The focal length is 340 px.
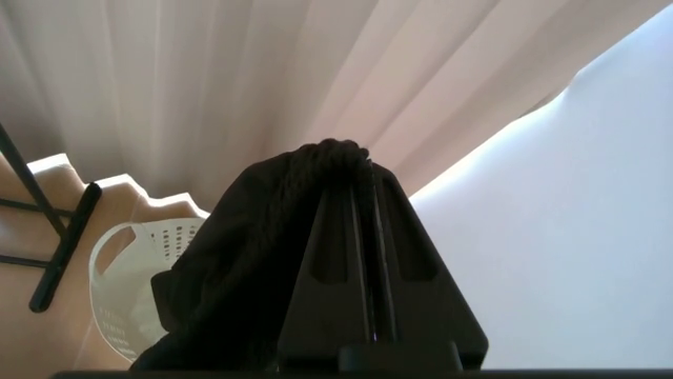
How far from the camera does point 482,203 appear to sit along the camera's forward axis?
83.6cm

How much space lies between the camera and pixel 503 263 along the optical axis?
0.745 meters

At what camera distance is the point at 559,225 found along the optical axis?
0.641 meters

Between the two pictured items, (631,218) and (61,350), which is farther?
(61,350)

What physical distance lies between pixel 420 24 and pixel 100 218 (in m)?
1.160

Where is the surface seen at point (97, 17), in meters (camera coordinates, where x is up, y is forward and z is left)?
(0.337, 0.680, 0.471)

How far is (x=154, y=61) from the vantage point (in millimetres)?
705

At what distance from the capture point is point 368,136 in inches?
34.59

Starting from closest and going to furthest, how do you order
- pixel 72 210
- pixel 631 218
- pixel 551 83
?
pixel 631 218 < pixel 551 83 < pixel 72 210

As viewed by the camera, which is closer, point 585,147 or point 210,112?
point 585,147

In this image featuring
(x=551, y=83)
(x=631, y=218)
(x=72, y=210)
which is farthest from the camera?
(x=72, y=210)

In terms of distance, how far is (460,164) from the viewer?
37.05 inches

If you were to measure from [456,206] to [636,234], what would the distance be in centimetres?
41.9

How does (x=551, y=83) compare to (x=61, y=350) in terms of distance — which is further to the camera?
(x=61, y=350)

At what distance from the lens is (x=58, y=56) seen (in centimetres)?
75.1

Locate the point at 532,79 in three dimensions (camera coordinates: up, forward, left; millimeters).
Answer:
(210, 670, -397)

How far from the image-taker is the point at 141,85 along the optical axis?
31.15 inches

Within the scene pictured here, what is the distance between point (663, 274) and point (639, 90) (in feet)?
0.984

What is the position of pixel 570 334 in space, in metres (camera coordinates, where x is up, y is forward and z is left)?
(-0.258, 0.584, -0.415)

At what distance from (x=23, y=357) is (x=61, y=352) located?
0.263 ft

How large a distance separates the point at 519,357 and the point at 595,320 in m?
0.173

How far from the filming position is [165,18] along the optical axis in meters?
0.624

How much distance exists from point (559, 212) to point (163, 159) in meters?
1.011
